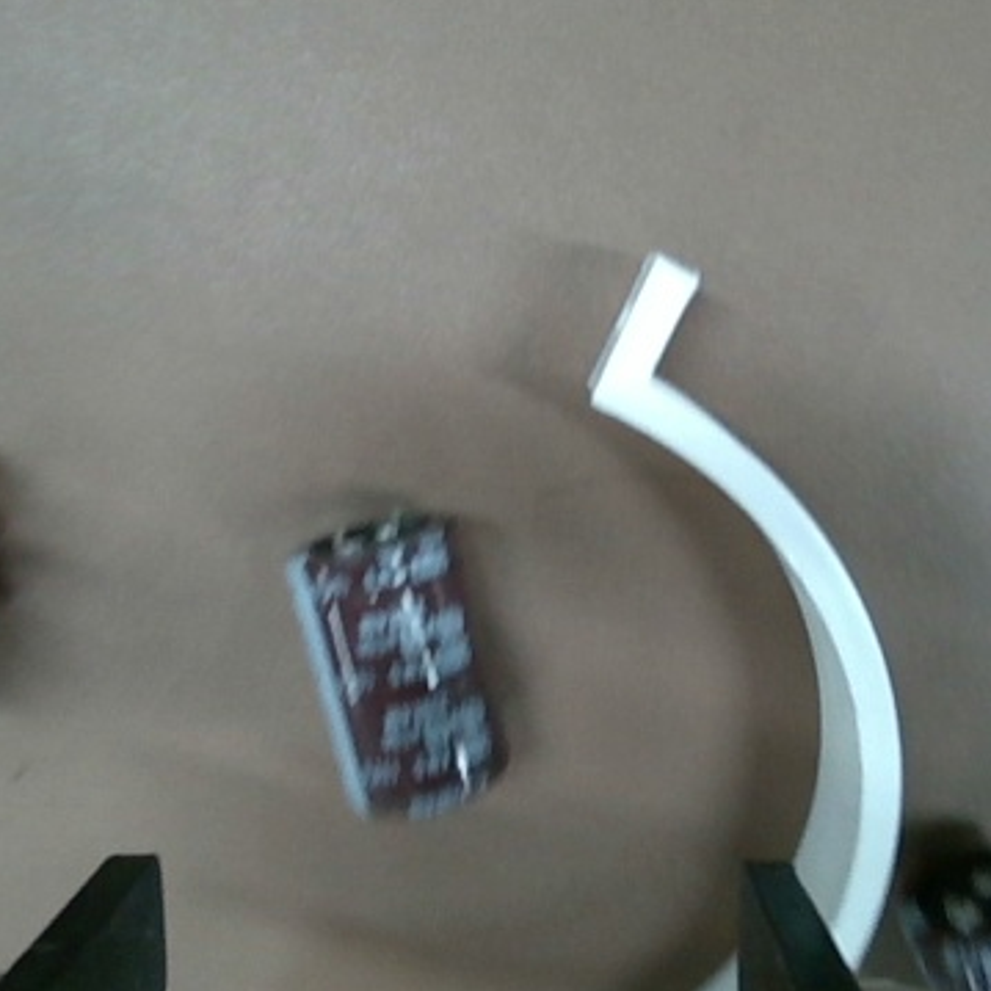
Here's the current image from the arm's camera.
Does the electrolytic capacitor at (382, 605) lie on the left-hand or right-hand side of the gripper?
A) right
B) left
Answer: B
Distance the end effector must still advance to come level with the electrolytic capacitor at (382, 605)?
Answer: 17mm
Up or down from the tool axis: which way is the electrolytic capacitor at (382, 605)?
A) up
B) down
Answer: A
